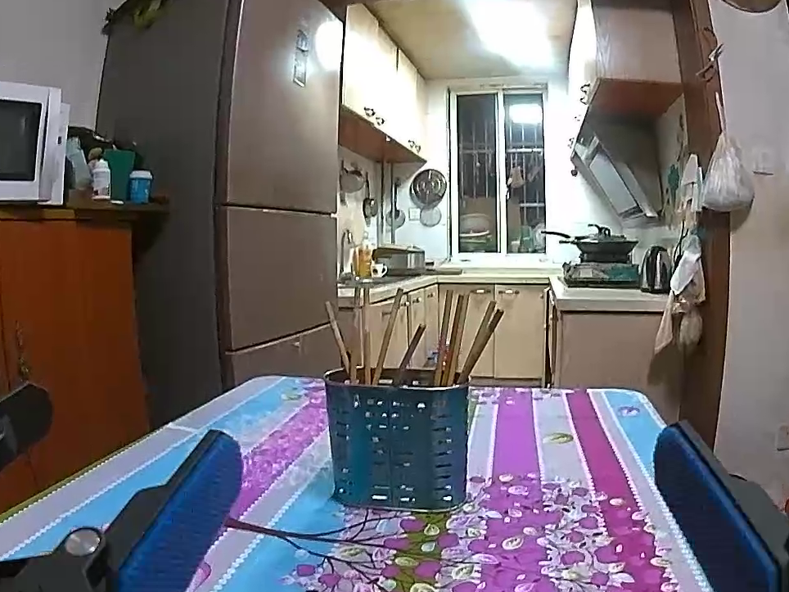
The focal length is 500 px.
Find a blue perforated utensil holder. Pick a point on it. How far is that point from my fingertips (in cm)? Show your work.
Where the fingertips would meet: pixel (452, 433), depth ≈ 12.9 cm
Blue perforated utensil holder: pixel (398, 441), depth ≈ 48.6 cm
Ahead = object depth - fingertip depth = 48.6 - 12.9 = 35.7 cm
Right of the fingertips ≈ -5.2 cm
Down from the fingertips ≈ 11.0 cm
Straight-line distance = sqrt(ahead^2 + right^2 + down^2) = sqrt(35.7^2 + (-5.2)^2 + 11.0^2) = 37.7 cm
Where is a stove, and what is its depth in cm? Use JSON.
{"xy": [579, 275], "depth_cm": 242.9}
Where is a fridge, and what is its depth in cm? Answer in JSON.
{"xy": [225, 98], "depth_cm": 106.9}
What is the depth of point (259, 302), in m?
1.22
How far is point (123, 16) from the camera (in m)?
1.17
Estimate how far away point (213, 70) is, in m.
1.08
